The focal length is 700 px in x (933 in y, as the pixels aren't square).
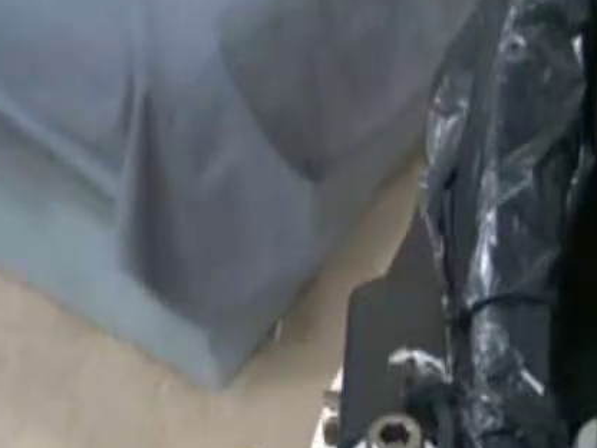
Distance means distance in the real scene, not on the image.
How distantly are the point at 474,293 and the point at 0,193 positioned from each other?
756mm

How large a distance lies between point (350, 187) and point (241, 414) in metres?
0.204

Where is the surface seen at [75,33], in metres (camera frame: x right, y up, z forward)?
(-0.171, 0.110, 0.578)

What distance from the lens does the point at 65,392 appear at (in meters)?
0.749

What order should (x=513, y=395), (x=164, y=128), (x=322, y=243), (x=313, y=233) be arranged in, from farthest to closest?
(x=322, y=243)
(x=313, y=233)
(x=164, y=128)
(x=513, y=395)

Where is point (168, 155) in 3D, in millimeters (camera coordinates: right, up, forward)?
(-95, 37, 546)

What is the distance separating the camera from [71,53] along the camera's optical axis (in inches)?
22.74

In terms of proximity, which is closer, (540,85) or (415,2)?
(540,85)

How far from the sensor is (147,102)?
0.536 m

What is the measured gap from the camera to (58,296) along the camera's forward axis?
0.826 meters

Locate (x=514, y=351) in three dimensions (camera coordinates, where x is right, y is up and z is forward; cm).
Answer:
(3.0, -1.3, 9.5)

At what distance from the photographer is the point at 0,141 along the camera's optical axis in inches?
26.26

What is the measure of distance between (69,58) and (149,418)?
10.56 inches

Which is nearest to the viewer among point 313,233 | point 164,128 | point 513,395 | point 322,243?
point 513,395

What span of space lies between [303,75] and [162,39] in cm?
12.4

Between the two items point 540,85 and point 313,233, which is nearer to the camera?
point 540,85

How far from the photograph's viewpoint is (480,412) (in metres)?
0.093

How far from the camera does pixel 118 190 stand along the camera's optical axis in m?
0.559

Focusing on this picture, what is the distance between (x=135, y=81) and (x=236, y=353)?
234 millimetres

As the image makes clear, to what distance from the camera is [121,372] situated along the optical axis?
75.0 centimetres

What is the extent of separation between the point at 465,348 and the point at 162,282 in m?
0.497

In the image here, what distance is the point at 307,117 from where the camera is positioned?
0.622 m

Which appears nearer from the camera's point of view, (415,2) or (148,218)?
(148,218)
